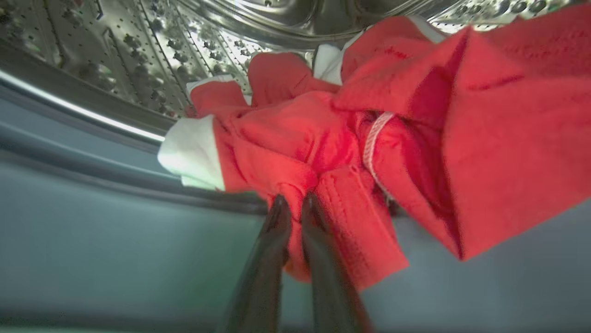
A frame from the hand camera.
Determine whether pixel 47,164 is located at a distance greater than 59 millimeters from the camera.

yes

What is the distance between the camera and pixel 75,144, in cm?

Pixel 75,144 sits about 11.6 centimeters away.

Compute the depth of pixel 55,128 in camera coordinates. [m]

Depth: 0.114 meters.

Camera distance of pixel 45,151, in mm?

That's 108 millimeters.

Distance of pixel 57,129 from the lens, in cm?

It's 11.4 centimeters away.

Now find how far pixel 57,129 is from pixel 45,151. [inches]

0.5 inches or so.

